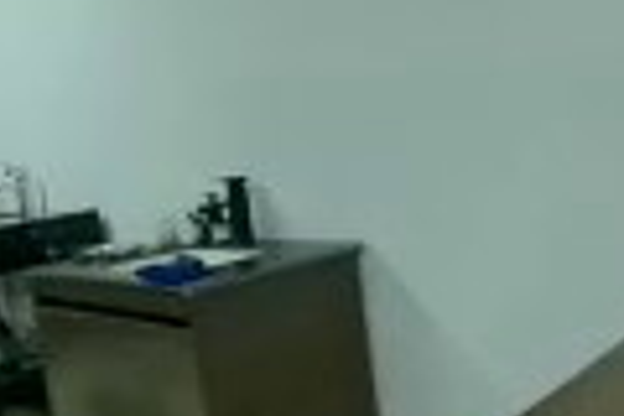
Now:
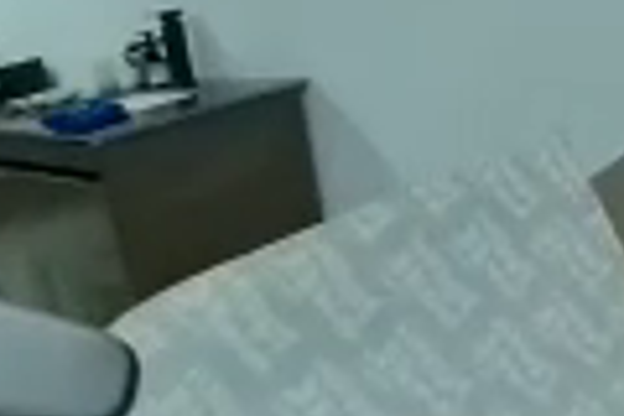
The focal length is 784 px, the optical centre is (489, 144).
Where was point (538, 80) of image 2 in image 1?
[572, 249]
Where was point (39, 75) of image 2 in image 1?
[95, 226]
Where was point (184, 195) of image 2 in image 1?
[256, 343]
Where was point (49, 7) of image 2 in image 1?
[104, 164]
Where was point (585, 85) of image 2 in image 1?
[612, 254]
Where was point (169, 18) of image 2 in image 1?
[233, 183]
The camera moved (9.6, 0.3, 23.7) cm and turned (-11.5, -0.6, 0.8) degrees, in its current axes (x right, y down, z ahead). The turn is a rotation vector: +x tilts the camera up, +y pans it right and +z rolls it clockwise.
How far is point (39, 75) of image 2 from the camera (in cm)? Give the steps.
In image 1: (95, 226)
Lens distortion: too large to triangulate
Depth by eye ≈ 218.7 cm
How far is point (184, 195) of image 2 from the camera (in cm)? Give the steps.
In image 1: (256, 343)
Lens distortion: too large to triangulate
Depth by eye ≈ 137.0 cm
